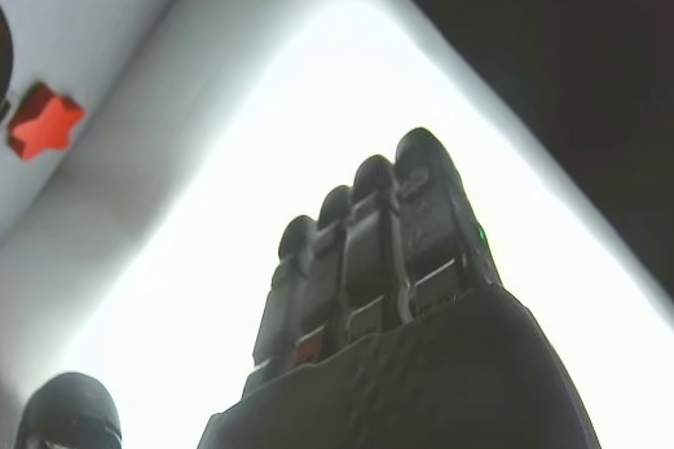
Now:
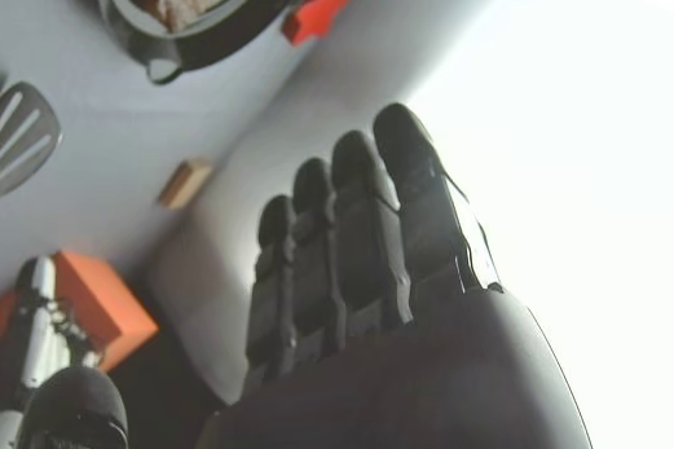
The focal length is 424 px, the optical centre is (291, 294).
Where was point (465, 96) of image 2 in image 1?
[220, 206]
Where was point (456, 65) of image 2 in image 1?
[207, 178]
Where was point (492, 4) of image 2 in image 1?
[228, 125]
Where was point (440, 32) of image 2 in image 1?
[187, 148]
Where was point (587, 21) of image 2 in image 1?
[311, 143]
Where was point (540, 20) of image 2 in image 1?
[271, 140]
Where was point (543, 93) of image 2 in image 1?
[287, 204]
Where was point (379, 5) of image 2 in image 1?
[126, 121]
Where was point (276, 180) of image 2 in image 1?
[46, 287]
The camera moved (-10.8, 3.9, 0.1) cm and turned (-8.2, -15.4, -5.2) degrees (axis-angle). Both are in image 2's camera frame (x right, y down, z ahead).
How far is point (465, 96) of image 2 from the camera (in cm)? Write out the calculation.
Match in image 1: (220, 206)
Lens distortion: small
Corrected for the turn = (220, 206) rotated by (8.2, 15.4, 5.2) degrees = (346, 140)
Disparity in x = 346 - 465 = -119 px
Pixels from centre = 346 - 291 = 55 px
Depth = (focal length × move right - pixels from centre × move ahead) / disparity = (424 × (-10.8) - 55 × 0.1) / (-119) = (-4579.2 - 5.5) / (-119) = -4584.7 / (-119) = 38.5 cm
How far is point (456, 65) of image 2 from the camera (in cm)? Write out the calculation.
Match in image 1: (207, 178)
Lens distortion: small
Corrected for the turn = (207, 178) rotated by (8.2, 15.4, 5.2) degrees = (335, 109)
Disparity in x = 335 - 456 = -121 px
Pixels from centre = 335 - 291 = 44 px
Depth = (focal length × move right - pixels from centre × move ahead) / disparity = (424 × (-10.8) - 44 × 0.1) / (-121) = (-4579.2 - 4.4) / (-121) = -4583.6 / (-121) = 37.9 cm
